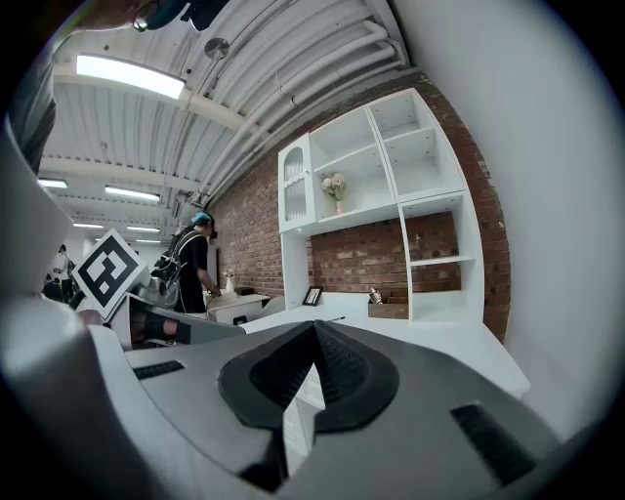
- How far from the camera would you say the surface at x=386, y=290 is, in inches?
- That's 28.8 in.
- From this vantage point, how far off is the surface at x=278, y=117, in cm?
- Looks like 119.0 cm.
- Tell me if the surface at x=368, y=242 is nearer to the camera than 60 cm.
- No.
